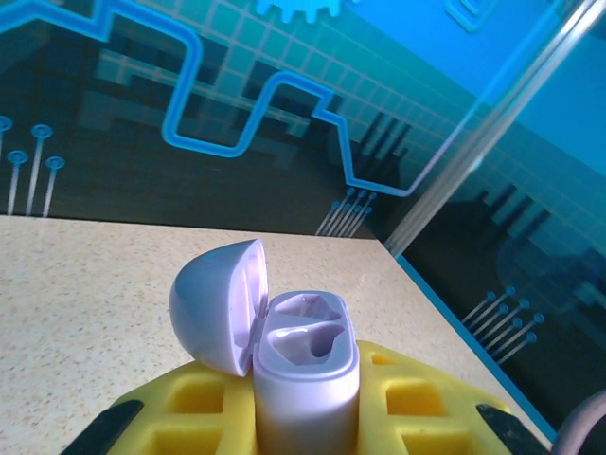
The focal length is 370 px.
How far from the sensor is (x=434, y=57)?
0.634m

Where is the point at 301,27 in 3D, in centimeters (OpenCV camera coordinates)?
(-0.2, -26.6, 48.9)

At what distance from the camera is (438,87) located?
0.691 metres

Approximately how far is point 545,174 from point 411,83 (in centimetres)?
35.3

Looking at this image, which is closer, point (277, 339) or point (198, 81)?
point (277, 339)

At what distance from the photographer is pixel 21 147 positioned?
0.422m

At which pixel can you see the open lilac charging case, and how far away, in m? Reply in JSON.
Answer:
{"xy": [305, 355], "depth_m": 0.075}

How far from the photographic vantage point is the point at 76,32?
1.237 ft

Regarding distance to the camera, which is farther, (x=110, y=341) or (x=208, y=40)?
(x=208, y=40)

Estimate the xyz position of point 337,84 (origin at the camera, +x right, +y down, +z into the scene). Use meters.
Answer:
(0.054, -0.223, 0.578)

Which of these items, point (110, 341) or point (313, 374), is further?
point (110, 341)

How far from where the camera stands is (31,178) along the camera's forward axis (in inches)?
17.71

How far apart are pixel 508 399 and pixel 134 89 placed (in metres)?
0.818

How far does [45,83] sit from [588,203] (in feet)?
2.886

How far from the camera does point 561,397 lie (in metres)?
0.704

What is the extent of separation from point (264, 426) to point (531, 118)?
0.903 metres

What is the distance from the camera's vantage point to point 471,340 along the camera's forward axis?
0.824 metres

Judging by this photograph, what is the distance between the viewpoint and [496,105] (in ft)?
2.641
